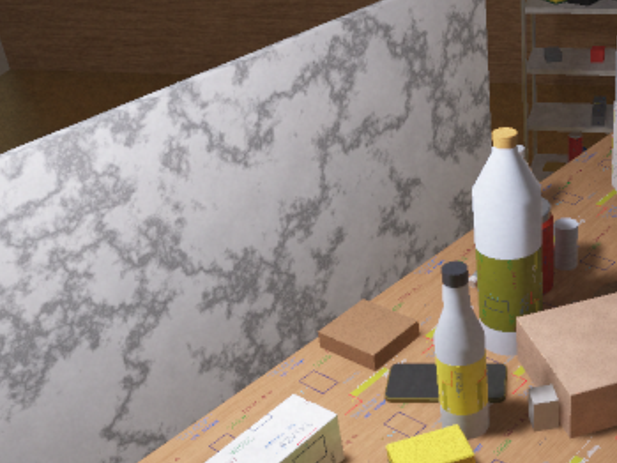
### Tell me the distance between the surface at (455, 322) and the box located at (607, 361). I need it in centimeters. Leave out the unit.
21.1

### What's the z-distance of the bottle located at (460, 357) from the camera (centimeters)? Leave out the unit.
109.0

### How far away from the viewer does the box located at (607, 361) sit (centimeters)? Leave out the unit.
113.2

